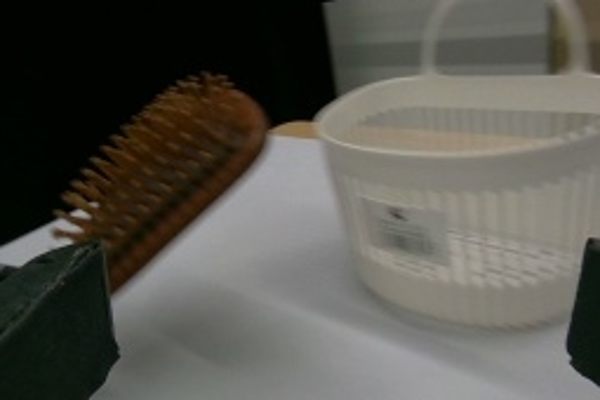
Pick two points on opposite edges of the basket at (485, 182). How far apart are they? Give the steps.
Real span ≈ 15.9 cm
Opposite edges: (367, 285), (594, 73)
Span in pixels = sqrt((594 - 367)^2 + (285 - 73)^2) = 311 px
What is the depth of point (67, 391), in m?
0.077
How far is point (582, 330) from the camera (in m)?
0.091
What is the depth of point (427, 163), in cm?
21.8
